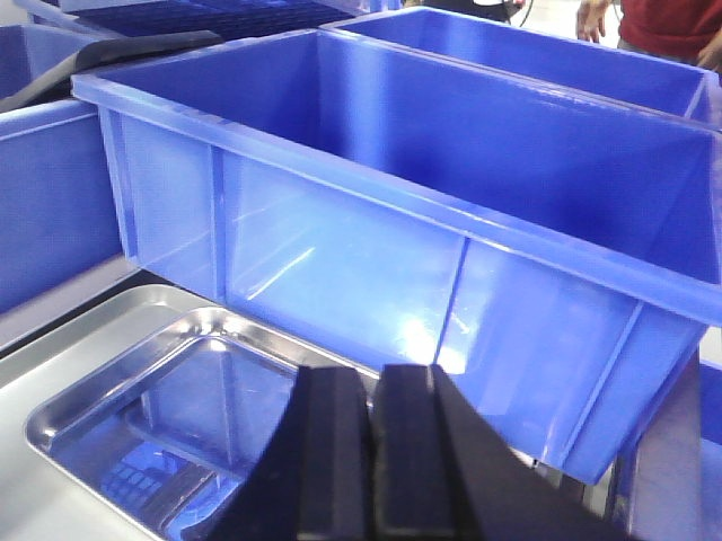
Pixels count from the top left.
**Question:** Estimate the camera's range to the large blue bin located at (428, 247). Roughly is fine.
**Answer:** It's roughly 35 centimeters from the lens.

**Question:** The silver tray located at (146, 416) is it farther from camera than point (123, 80)?
**Answer:** No

**Question:** camera to point (67, 513) distance pls
Roughly is fine.
**Answer:** That's 33 centimeters.

